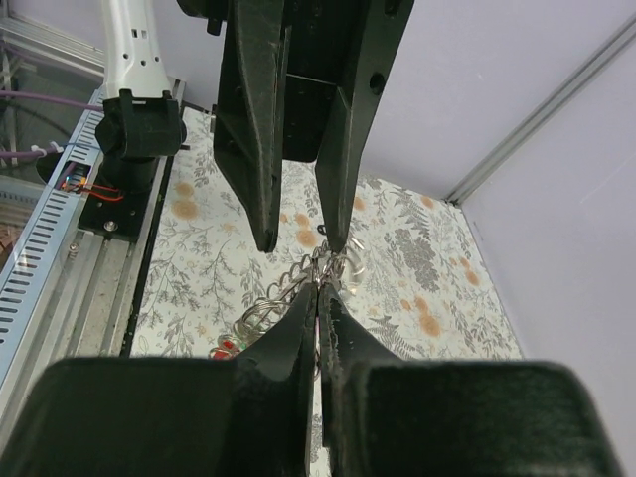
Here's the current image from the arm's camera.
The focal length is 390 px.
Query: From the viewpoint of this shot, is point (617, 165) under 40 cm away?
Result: no
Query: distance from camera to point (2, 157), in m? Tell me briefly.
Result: The camera is separated from point (2, 157) by 0.464 m.
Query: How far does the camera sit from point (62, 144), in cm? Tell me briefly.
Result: The estimated depth of point (62, 144) from the camera is 53.7 cm.
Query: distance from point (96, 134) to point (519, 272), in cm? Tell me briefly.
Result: The straight-line distance between point (96, 134) and point (519, 272) is 82.2 cm.
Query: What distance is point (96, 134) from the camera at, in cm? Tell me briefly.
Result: The depth of point (96, 134) is 46.6 cm.
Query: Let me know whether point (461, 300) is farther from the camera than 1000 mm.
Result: no
